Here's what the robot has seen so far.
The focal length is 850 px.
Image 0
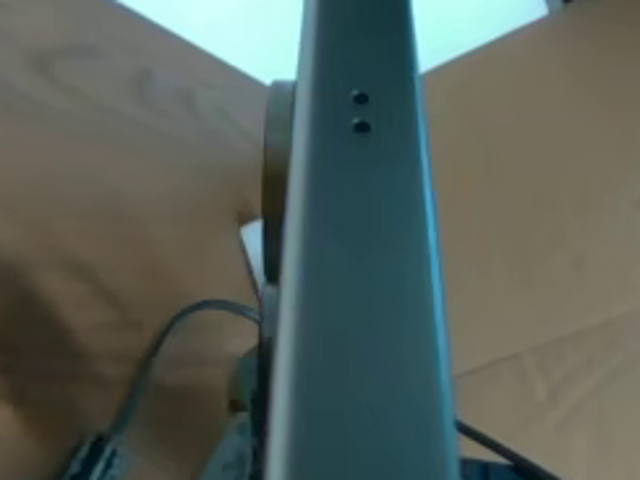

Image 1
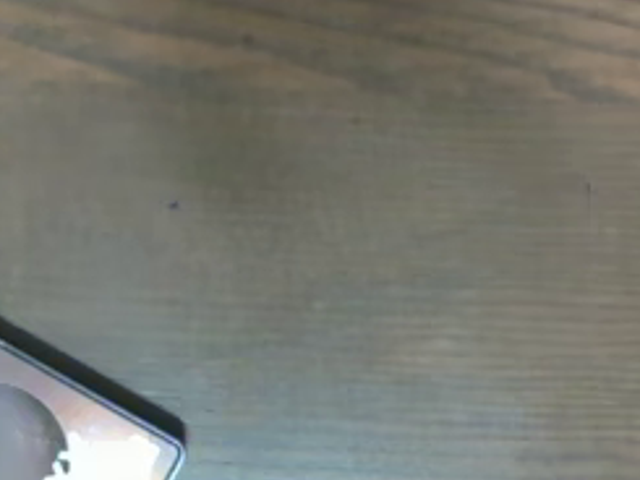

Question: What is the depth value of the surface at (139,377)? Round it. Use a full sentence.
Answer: In camera coordinates, the surface at (139,377) has a depth of 31 cm.

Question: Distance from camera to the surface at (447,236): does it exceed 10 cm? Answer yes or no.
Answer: Yes

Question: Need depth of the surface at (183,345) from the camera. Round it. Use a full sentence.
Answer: From the viewpoint of this photo, the surface at (183,345) is 31 cm away.

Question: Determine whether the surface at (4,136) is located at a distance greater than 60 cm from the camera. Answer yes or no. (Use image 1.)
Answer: No

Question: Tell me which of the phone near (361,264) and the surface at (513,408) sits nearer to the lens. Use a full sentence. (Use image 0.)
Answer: Between the phone near (361,264) and the surface at (513,408), the one closer to the camera is the phone near (361,264).

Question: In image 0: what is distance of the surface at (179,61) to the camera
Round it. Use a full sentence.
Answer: In camera coordinates, the surface at (179,61) has a depth of 85 cm.

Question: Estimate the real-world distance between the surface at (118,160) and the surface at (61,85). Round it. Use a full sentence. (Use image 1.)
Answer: The surface at (118,160) and the surface at (61,85) are 4 cm apart.

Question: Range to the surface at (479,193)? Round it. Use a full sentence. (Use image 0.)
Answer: The distance from the camera to the surface at (479,193) is 117 cm.

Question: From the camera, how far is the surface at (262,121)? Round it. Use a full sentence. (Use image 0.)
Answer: The picture puts the surface at (262,121) at a depth of 101 cm.

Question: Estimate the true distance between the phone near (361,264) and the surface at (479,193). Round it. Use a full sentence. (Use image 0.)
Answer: The distance from the phone near (361,264) to the surface at (479,193) is 110 cm.

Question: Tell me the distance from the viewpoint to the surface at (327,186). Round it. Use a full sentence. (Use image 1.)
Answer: The surface at (327,186) lies at roughly 32 cm from the camera.

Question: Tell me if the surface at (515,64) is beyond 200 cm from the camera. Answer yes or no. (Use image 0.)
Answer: No

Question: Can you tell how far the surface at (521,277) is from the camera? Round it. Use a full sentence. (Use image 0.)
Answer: The z-distance from the camera to the surface at (521,277) is 114 cm.

